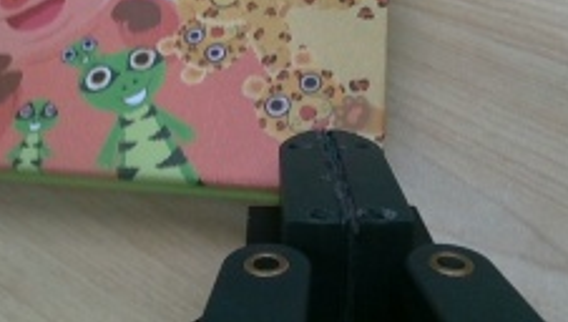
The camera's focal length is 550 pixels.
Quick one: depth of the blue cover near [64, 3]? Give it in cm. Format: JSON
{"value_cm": 12.4}

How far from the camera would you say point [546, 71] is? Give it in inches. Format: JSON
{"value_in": 5.4}

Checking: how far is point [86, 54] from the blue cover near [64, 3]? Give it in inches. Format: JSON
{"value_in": 0.7}

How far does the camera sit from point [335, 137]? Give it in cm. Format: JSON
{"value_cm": 9.5}

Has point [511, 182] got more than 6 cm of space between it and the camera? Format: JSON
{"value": true}

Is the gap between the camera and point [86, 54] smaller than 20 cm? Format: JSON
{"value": true}

